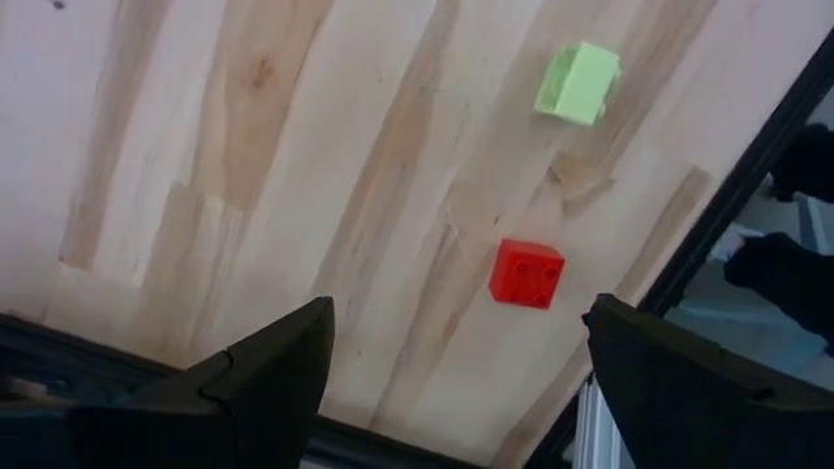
1. Which of the red block near (528, 272) or the light green block near (576, 81) has the larger y coordinate if y increases downward in the image?
A: the red block B: the light green block
A
2. Which gripper side, left or right, should face the light green block near (576, 81) for a sideways push, as the camera sees it?
A: left B: right
B
3. Which direction, right or left, would the red block near (528, 272) travel in this view if relocated farther from the gripper on the same side?
A: left B: right
B
4. Gust hitting the light green block near (576, 81) on its outward-facing side: would it move left or right in the photo?
A: right B: left
B
5. If the gripper ignored the item closer to the image's top edge, which of the light green block near (576, 81) or the red block near (528, 272) would it pick?
A: the red block B: the light green block
A
